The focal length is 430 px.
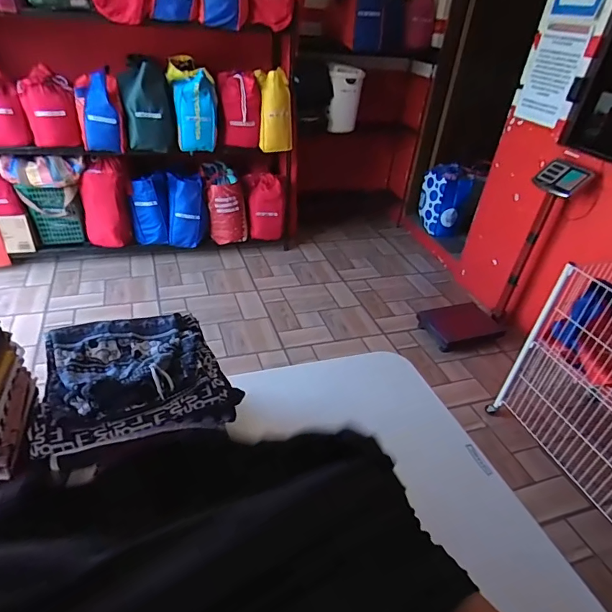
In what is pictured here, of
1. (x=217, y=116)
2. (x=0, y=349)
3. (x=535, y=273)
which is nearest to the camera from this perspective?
(x=0, y=349)

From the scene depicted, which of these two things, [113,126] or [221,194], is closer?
[113,126]

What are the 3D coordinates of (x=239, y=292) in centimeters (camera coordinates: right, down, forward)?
(-42.9, -7.5, 273.8)

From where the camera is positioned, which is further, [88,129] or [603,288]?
[88,129]

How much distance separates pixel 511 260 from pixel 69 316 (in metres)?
2.587

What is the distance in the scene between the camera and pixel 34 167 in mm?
2439

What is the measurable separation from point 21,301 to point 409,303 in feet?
7.534

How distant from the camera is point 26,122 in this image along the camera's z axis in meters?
2.367

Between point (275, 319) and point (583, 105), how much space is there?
1.849 meters

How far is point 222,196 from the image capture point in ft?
9.237

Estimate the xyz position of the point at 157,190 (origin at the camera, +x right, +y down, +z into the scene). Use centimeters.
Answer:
(-92.9, -70.2, 272.0)

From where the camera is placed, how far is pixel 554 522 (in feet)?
5.023

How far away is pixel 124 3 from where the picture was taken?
2.223 meters

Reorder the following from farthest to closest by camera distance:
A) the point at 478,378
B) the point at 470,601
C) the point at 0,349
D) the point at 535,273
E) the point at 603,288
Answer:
the point at 535,273, the point at 478,378, the point at 603,288, the point at 0,349, the point at 470,601

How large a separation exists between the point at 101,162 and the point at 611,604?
3.106 meters

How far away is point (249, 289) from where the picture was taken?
109.20 inches

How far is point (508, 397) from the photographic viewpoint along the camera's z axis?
196.0 cm

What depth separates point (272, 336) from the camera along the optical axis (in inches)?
91.60

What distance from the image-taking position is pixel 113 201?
2677mm

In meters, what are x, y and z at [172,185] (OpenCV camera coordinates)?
(-0.843, -0.749, 2.764)

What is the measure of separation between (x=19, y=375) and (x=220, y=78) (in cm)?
232.0

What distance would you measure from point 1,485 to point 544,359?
1.988 metres

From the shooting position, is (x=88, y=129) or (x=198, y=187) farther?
(x=198, y=187)
